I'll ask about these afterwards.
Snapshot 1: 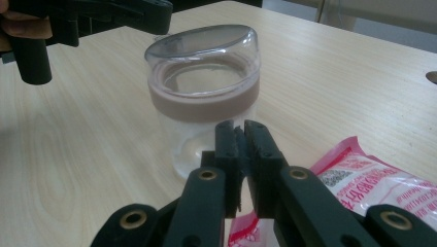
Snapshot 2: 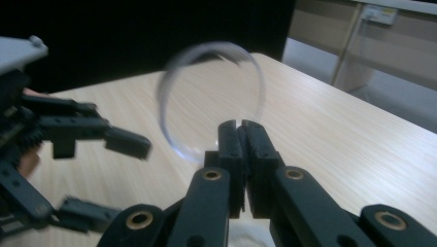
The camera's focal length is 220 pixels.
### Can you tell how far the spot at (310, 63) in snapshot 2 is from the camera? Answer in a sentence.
The depth is 1.936 m.

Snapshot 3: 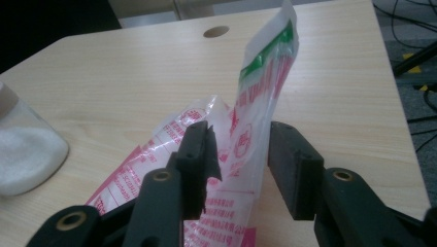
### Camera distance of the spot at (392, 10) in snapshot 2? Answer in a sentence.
I'd estimate 1.191 m.

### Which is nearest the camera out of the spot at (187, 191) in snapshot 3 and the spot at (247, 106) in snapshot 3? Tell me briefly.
the spot at (187, 191) in snapshot 3

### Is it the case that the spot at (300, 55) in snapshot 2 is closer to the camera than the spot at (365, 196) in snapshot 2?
no

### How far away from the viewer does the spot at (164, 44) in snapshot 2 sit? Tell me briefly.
Looks like 1.074 m.

